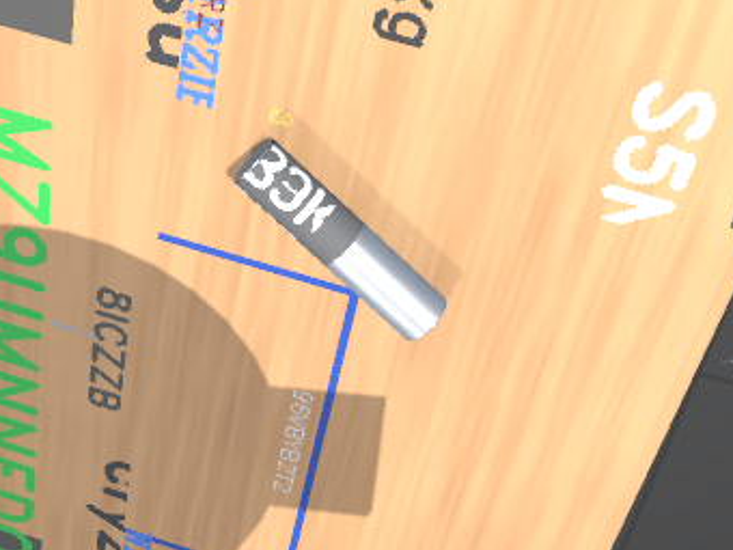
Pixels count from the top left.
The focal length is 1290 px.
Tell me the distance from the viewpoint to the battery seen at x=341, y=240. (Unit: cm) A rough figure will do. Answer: Roughly 23cm.
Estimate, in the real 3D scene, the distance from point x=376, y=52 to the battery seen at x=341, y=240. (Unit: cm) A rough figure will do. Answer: Straight line: 3cm.
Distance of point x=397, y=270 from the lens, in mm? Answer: 232mm.
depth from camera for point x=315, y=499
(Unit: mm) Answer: Around 280mm.
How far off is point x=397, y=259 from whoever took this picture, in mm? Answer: Its depth is about 233mm.
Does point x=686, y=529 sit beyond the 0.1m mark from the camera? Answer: Yes
